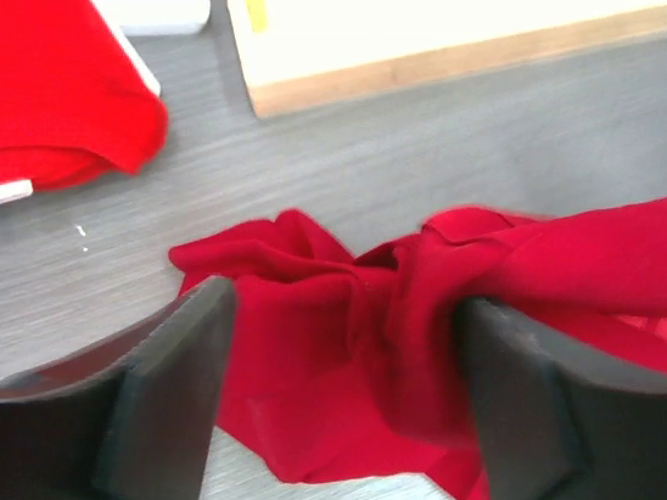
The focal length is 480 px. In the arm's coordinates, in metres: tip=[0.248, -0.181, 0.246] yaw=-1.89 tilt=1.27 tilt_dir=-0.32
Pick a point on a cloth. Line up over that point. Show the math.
Cloth: pixel (62, 111)
Where the gripper would land: (342, 376)
Error right in the picture ≈ -0.180 m
Error up in the picture ≈ 0.151 m
Picture right, in the arm's axes = (cos(yaw), sin(yaw)) = (cos(-1.89), sin(-1.89)) = (-0.314, -0.949)
Picture up, in the arm's axes = (-sin(yaw), cos(yaw)) = (0.949, -0.314)
Move = error right × picture right + error up × picture up = -0.180 × (-0.314, -0.949) + 0.151 × (0.949, -0.314) = (0.200, 0.123) m
Target = tip + move = (0.248, -0.181) + (0.200, 0.123) = (0.448, -0.058) m
Distance to move = √(0.200² + 0.123²) = 0.235 m
Lined up to begin with (within 0.02 m)? 0.235 ≥ 0.02, so no
